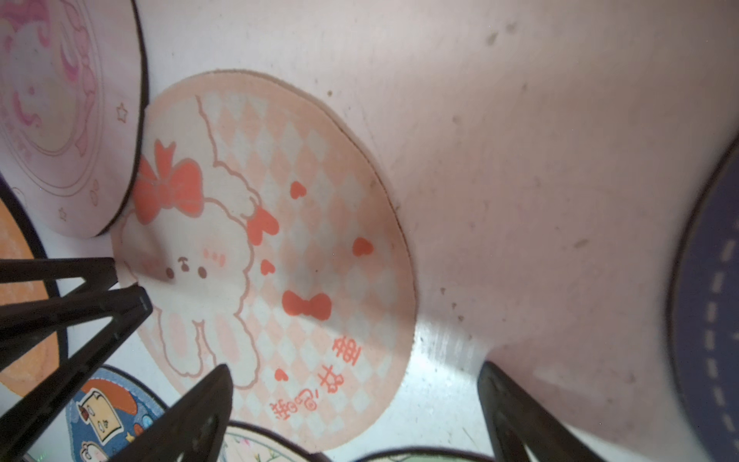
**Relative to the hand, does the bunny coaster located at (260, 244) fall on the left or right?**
Left

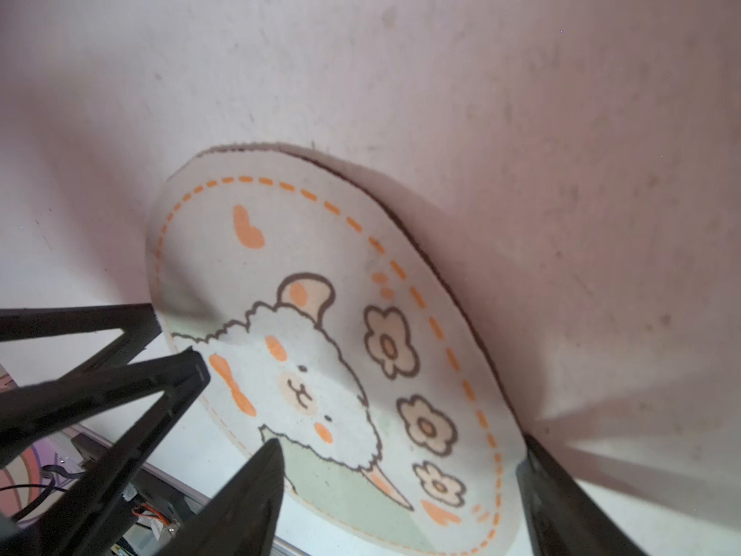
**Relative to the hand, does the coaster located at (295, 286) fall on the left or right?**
Left

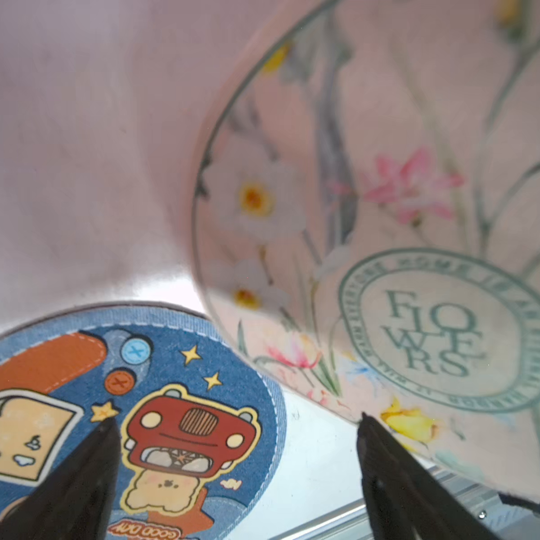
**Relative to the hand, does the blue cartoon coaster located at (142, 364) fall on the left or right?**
Left

